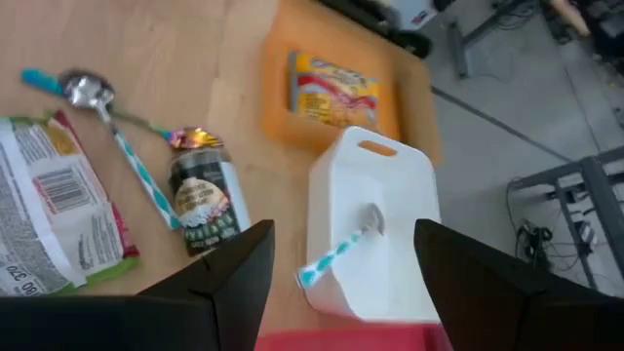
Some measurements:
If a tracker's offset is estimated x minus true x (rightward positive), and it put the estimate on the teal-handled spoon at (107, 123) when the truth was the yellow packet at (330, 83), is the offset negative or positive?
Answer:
Negative
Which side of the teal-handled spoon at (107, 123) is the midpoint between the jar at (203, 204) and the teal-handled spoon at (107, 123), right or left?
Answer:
Right
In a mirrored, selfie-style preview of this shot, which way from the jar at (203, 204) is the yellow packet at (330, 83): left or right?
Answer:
Left
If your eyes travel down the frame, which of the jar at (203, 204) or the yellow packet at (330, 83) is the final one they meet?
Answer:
The jar
